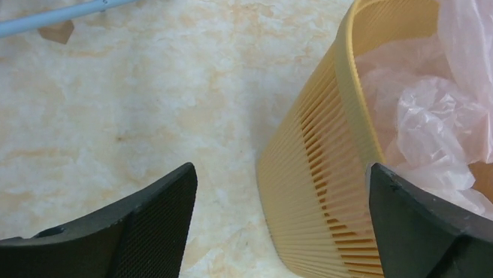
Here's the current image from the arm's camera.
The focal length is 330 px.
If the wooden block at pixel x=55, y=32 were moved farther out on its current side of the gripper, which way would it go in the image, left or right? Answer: left
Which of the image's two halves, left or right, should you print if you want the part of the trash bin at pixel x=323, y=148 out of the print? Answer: left
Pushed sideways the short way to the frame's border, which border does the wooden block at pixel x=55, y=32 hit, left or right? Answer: left
